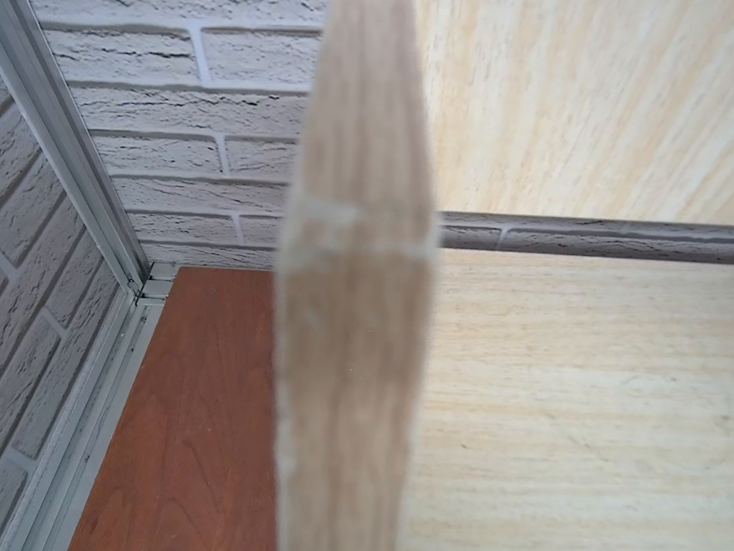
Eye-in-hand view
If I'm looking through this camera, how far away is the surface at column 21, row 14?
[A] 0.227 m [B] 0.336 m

B

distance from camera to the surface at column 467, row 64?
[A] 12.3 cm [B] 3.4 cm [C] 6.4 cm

A

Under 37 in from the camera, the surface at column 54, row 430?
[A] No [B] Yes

B

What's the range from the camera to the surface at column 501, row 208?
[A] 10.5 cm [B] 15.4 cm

B

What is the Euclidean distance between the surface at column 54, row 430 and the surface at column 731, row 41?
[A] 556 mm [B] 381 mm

A

